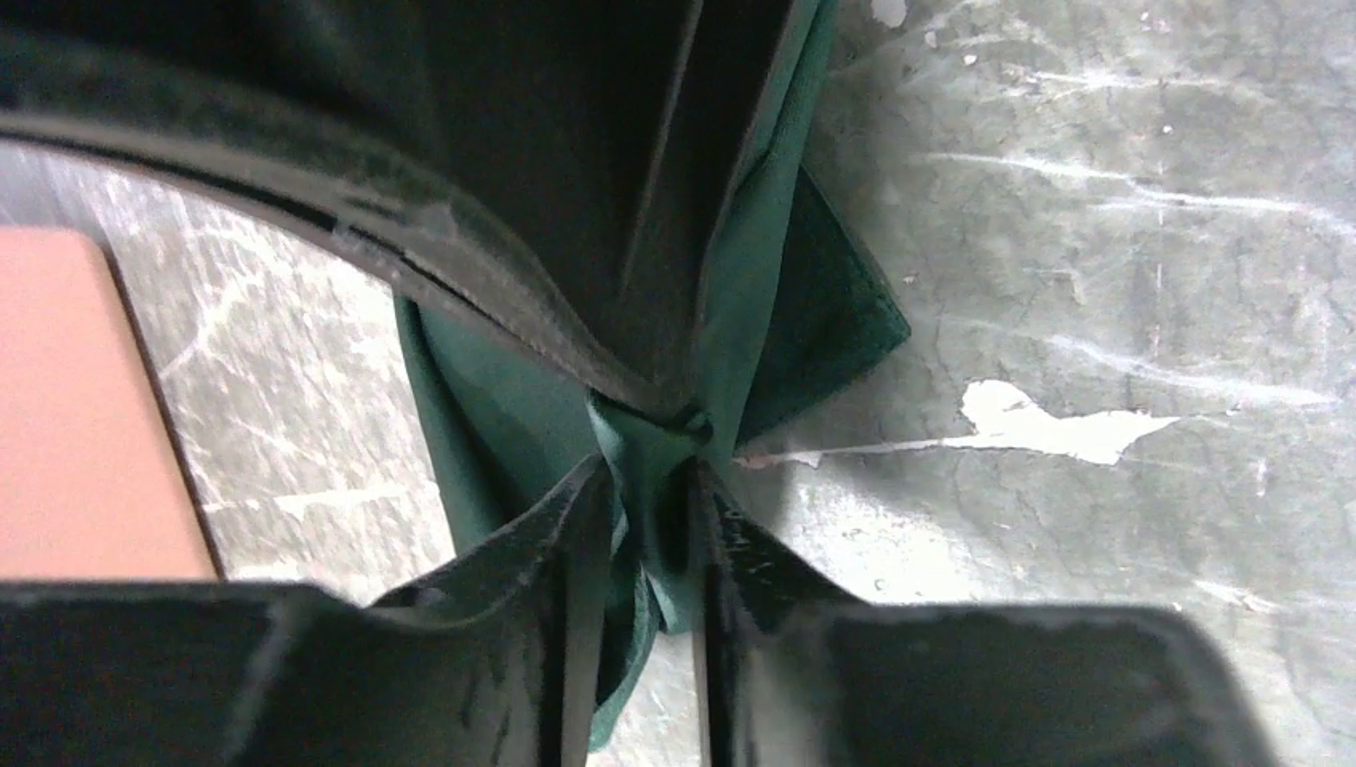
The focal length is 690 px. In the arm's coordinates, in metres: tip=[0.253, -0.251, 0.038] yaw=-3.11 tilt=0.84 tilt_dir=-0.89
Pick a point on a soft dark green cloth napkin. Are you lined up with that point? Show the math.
Soft dark green cloth napkin: pixel (793, 336)
Where the gripper would land if it went straight down: (713, 436)
Error right in the picture ≈ 0.023 m
Error up in the picture ≈ 0.027 m
Picture right, in the arm's axes = (cos(yaw), sin(yaw)) = (cos(-3.11), sin(-3.11)) = (-1.000, -0.032)
Picture up, in the arm's axes = (-sin(yaw), cos(yaw)) = (0.032, -1.000)
Move = error right × picture right + error up × picture up = 0.023 × (-1.000, -0.032) + 0.027 × (0.032, -1.000) = (-0.022, -0.028) m
Goal = tip + move = (0.253, -0.251) + (-0.022, -0.028) = (0.231, -0.279) m
Length of the move = √((-0.022)² + (-0.028)²) = 0.036 m
Lined up (within 0.02 m)? 0.036 ≥ 0.02, so no
